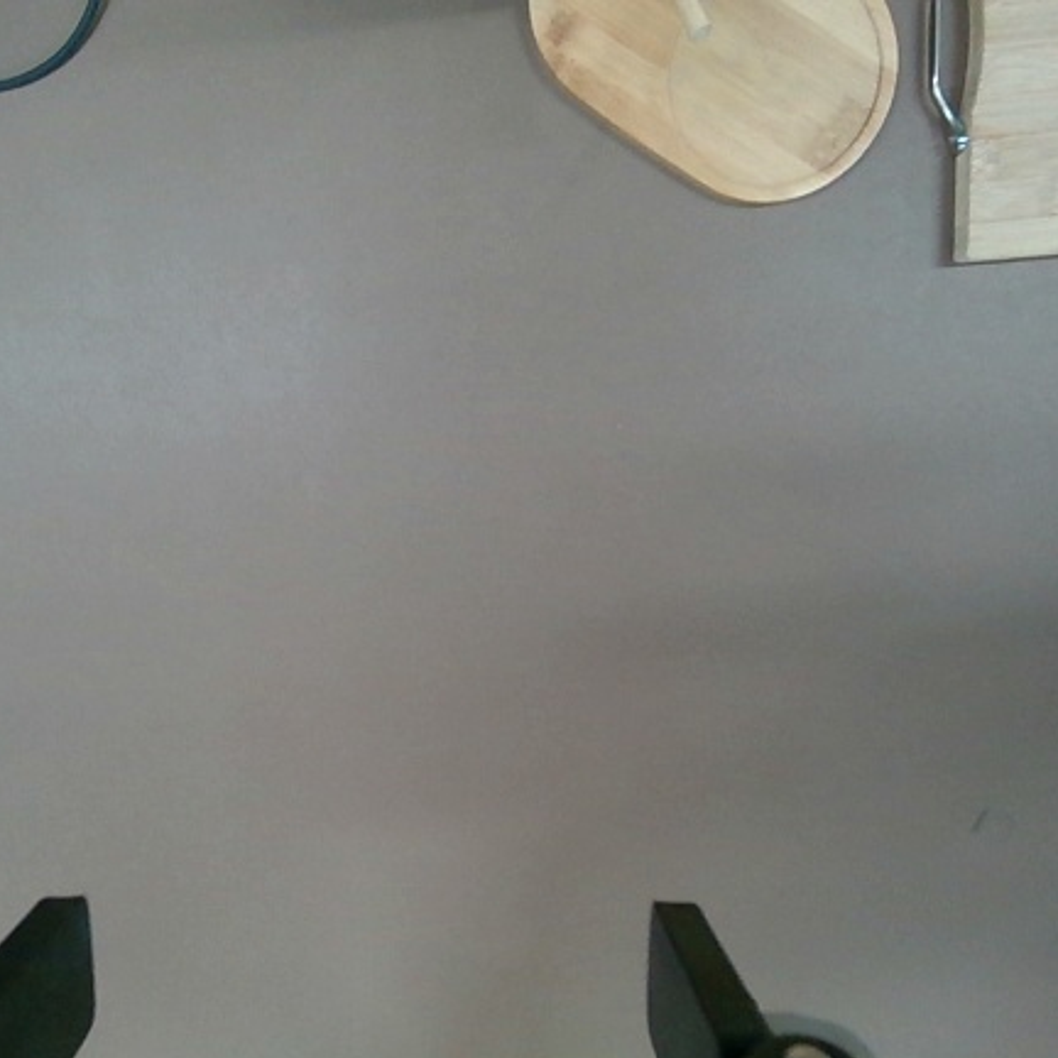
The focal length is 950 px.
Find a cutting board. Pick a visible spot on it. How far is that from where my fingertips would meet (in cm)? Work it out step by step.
Where the fingertips would meet: pixel (369, 957), depth ≈ 16.4 cm
Cutting board: pixel (755, 96), depth ≈ 53.8 cm
Forward = object depth - fingertip depth = 53.8 - 16.4 = 37.4 cm
Right of the fingertips ≈ 19.7 cm
Down from the fingertips ≈ -34.9 cm
Straight-line distance = sqrt(forward^2 + right^2 + down^2) = sqrt(37.4^2 + 19.7^2 + (-34.9)^2) = 54.8 cm
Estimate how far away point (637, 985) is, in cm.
66.9
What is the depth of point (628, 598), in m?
0.61
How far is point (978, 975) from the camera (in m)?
0.66
